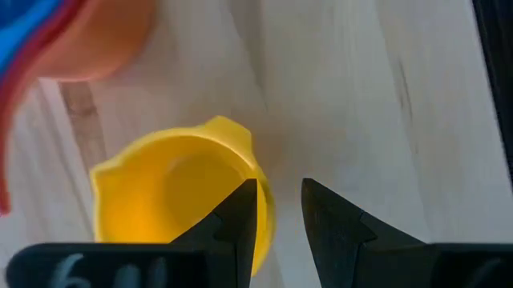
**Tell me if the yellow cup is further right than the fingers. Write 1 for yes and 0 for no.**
0

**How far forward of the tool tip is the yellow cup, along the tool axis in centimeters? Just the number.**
2.8

